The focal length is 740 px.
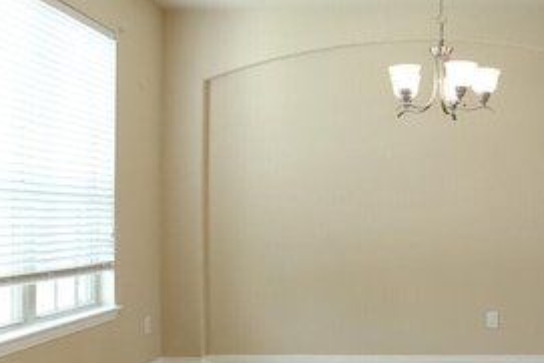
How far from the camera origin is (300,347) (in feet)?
18.8

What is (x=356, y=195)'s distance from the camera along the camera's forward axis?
572cm

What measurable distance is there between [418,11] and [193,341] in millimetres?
3022

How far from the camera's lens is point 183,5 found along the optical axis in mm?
5778

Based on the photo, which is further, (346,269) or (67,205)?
(346,269)

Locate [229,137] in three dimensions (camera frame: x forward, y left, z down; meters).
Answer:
(5.92, 0.30, -0.33)

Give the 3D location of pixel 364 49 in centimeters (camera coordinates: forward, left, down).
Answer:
(576, -72, -101)

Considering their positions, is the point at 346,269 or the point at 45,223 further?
the point at 346,269

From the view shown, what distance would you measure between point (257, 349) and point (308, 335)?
1.32ft

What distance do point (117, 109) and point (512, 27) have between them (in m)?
2.89

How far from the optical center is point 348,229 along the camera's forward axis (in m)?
5.72

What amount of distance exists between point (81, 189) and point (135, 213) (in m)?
0.84

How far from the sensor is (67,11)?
4.49 metres

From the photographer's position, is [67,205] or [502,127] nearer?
[67,205]

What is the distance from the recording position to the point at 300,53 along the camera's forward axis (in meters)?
5.76

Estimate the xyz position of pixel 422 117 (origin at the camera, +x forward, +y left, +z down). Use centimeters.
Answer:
(566, -116, -50)

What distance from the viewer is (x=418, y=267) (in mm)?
5603

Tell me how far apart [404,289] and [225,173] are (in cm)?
164

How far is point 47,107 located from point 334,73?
2305mm

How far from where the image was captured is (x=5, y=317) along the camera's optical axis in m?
4.03

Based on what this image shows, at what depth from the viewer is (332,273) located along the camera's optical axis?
18.7ft
